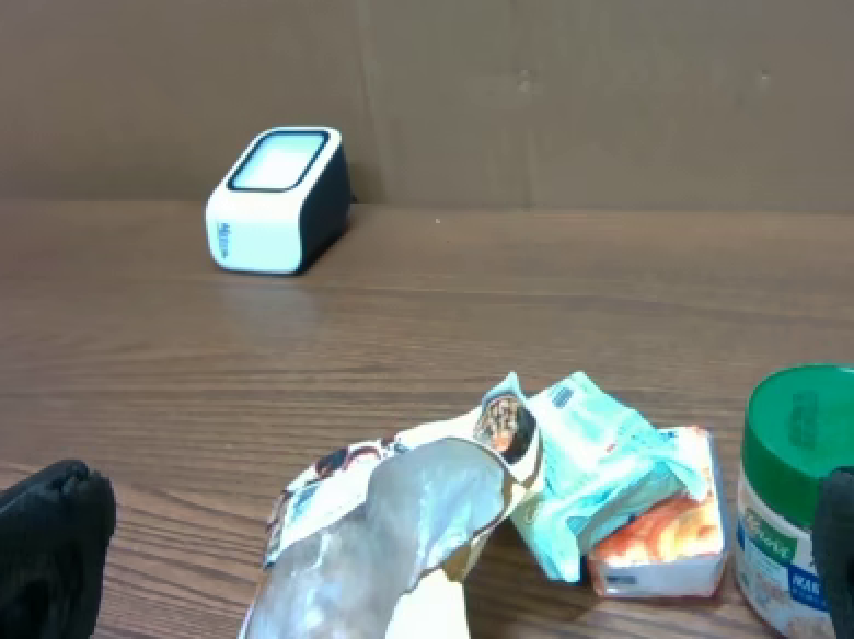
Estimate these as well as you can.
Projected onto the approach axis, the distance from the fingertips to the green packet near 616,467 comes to 14.4 centimeters.
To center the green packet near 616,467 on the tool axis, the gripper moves 5.4 centimeters right and 12.4 centimeters down.
